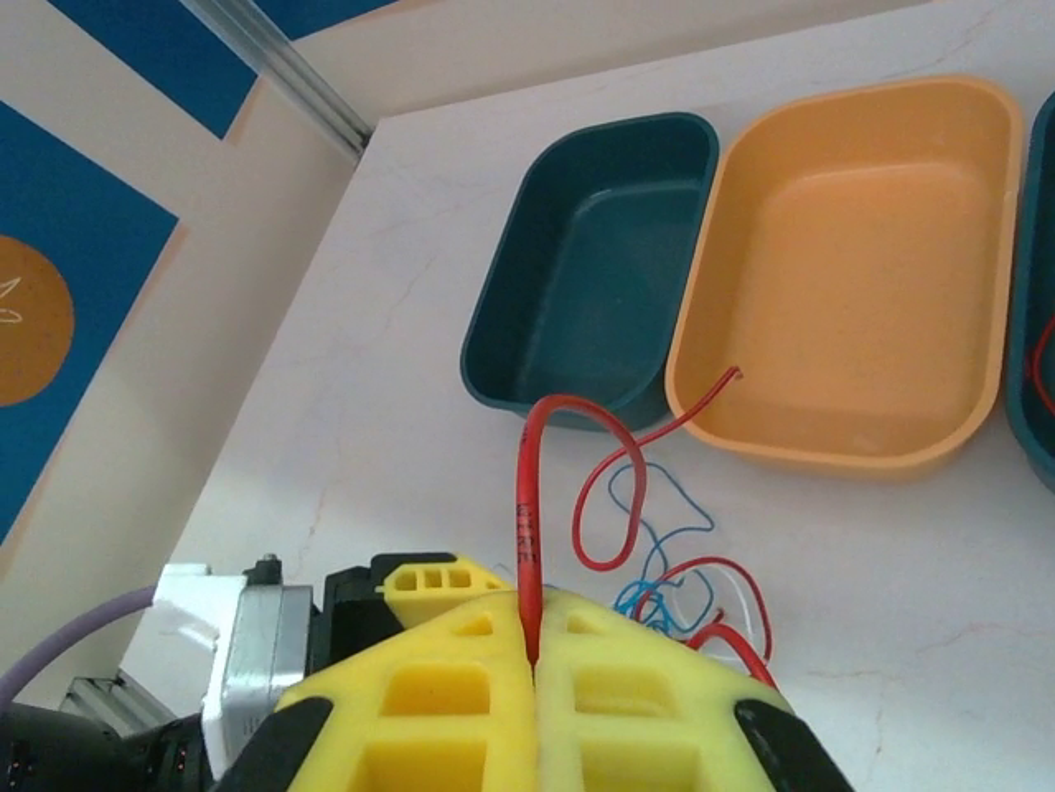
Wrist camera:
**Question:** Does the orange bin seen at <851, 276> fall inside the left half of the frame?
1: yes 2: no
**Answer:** 2

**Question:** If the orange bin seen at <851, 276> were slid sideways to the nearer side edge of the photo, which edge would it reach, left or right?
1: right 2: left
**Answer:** 1

